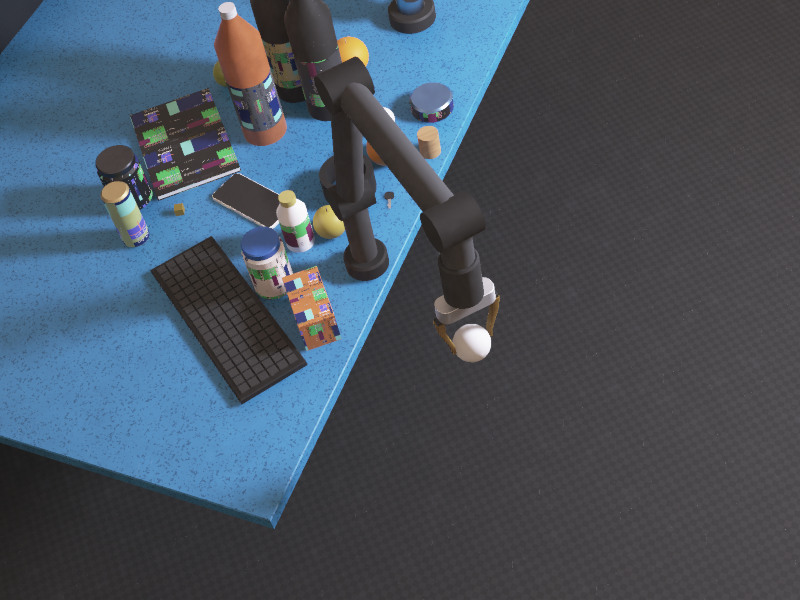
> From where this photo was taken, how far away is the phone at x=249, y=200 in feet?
7.5 feet.
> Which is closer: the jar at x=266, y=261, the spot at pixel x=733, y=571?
The jar at x=266, y=261.
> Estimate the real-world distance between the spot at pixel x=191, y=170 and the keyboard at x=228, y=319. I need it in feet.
1.3 feet.
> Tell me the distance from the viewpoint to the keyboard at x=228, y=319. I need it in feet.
7.0 feet.
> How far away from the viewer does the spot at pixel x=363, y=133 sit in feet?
5.5 feet.
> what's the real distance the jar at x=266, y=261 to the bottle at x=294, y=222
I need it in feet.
0.4 feet.
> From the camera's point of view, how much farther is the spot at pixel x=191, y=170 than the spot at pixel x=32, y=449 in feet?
1.0 feet.
